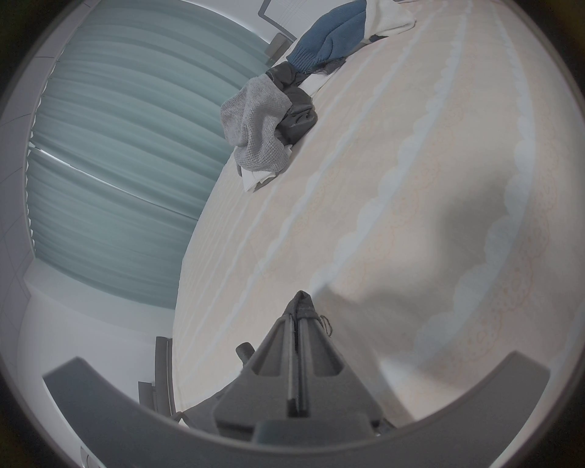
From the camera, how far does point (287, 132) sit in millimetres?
217

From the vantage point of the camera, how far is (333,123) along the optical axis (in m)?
0.17

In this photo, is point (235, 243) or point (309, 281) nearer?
point (309, 281)

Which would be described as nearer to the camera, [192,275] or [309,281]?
[309,281]

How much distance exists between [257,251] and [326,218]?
11.2 cm

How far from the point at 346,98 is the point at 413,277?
236 mm

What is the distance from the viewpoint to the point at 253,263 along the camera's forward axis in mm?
207

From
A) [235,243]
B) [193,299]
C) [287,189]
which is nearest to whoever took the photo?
[287,189]

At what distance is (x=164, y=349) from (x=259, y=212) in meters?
2.44

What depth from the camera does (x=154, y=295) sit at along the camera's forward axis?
169.5cm

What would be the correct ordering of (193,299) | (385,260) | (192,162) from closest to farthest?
(385,260) → (193,299) → (192,162)

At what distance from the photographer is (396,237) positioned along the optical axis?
0.285 ft

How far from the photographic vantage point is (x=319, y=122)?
203 mm

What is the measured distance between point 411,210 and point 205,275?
0.48m

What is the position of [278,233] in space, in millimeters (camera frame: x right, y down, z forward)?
(-15, 0, 184)

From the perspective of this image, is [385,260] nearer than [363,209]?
Yes

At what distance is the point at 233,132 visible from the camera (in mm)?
244

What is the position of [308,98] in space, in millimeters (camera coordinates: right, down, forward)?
(32, -267, 250)

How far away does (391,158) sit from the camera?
0.336 ft

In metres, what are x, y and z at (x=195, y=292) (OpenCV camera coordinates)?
(-0.330, 0.198, 0.468)

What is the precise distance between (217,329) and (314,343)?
0.26m

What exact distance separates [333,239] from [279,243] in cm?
7.1

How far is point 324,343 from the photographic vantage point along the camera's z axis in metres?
0.06
